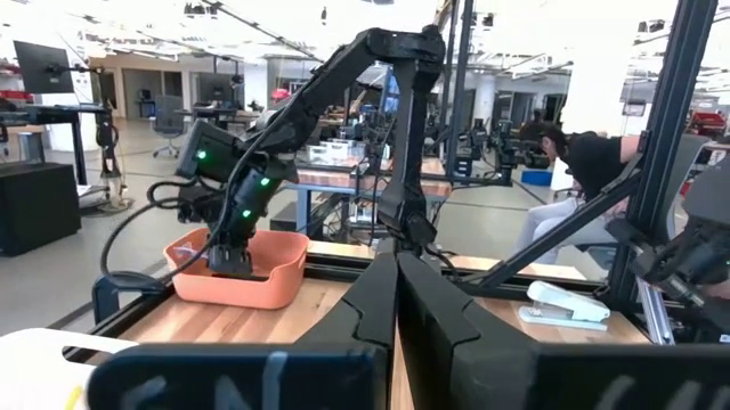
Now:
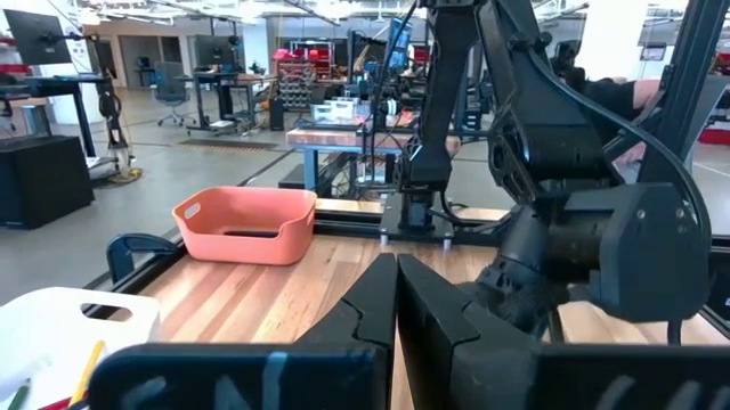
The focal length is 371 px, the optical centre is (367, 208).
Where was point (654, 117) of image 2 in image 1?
[633, 178]
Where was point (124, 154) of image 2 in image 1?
[116, 183]
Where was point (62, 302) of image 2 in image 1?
[42, 344]
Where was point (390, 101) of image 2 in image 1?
[384, 146]
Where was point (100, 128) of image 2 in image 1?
[95, 156]
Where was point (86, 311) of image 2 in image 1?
[65, 353]
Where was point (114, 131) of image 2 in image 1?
[108, 160]
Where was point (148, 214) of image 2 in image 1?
[135, 246]
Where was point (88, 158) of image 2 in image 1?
[79, 186]
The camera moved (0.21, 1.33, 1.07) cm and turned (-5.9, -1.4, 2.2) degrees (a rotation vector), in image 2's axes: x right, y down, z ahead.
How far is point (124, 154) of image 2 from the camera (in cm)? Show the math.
In image 1: (116, 183)
Lens distortion: small
Without the rotation = (116, 183) rotated by (5.9, 1.4, -2.2) degrees = (125, 154)
Disparity in x = 125 − 124 = 1 px, too small to triangulate
Depth by eye ≈ 377.9 cm
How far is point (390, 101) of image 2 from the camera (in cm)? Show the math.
In image 1: (384, 146)
Lens distortion: small
Without the rotation = (384, 146) rotated by (5.9, 1.4, -2.2) degrees = (390, 105)
Disparity in y = 105 − 101 = 4 px, too small to triangulate
Depth by eye ≈ 150.9 cm
